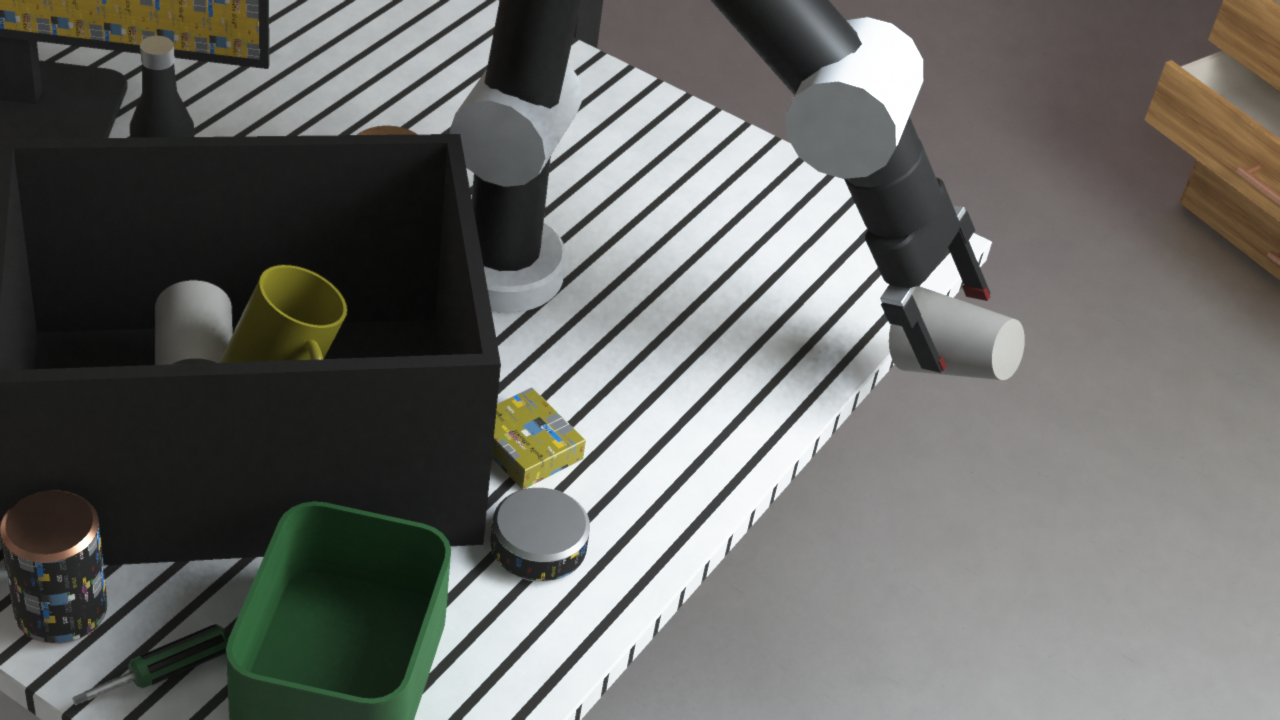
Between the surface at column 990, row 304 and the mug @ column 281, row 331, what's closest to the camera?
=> Depth-wise, of the surface at column 990, row 304 and the mug @ column 281, row 331, the nearer is the mug @ column 281, row 331.
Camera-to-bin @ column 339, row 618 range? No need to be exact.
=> The camera is separated from the bin @ column 339, row 618 by 5 feet.
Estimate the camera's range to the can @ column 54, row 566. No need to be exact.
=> Seen from the camera, the can @ column 54, row 566 lies at a depth of 5 feet.
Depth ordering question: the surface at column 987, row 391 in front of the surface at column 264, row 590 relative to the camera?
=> no
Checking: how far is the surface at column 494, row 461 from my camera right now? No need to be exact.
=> The camera depth at the surface at column 494, row 461 is 6 feet.
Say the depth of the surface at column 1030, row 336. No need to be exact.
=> The estimated depth of the surface at column 1030, row 336 from the camera is 10 feet.
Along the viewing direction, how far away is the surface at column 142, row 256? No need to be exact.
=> The distance from the camera to the surface at column 142, row 256 is 6 feet.
